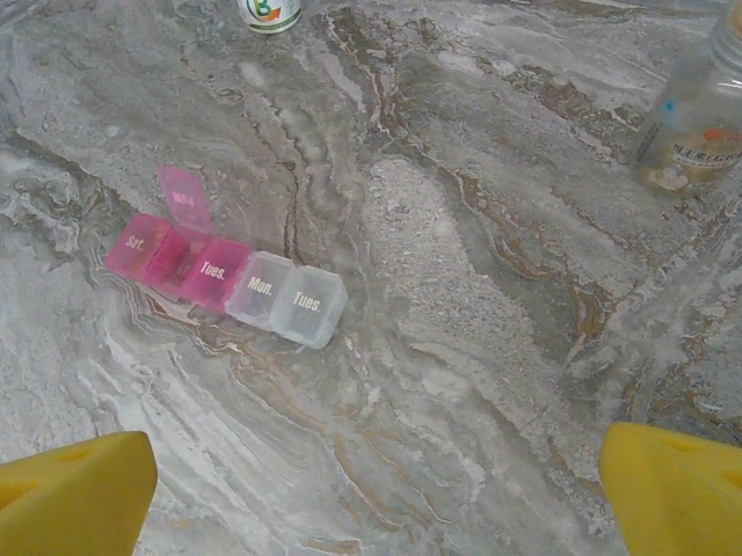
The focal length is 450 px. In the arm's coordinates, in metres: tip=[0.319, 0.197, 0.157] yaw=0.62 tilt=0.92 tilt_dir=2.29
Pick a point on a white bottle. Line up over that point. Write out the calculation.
White bottle: pixel (267, 16)
Where the gripper would land: (414, 482)
Gap right in the image: about -0.093 m
Gap up in the image: about 0.332 m
Image right, in the arm's axes = (cos(yaw), sin(yaw)) = (cos(0.62), sin(0.62)) = (0.814, 0.581)
Image up, in the arm's axes = (-sin(yaw), cos(yaw)) = (-0.581, 0.814)
Move = gap right * image right + gap up * image up = -0.093 * (0.814, 0.581) + 0.332 * (-0.581, 0.814) = (-0.269, 0.216) m
New position = tip + move = (0.319, 0.197) + (-0.269, 0.216) = (0.050, 0.413) m
Distance to move = sqrt((-0.269)^2 + 0.216^2) = 0.345 m
Lined up before moving (within 0.02 m)? 0.345 >= 0.02, so no
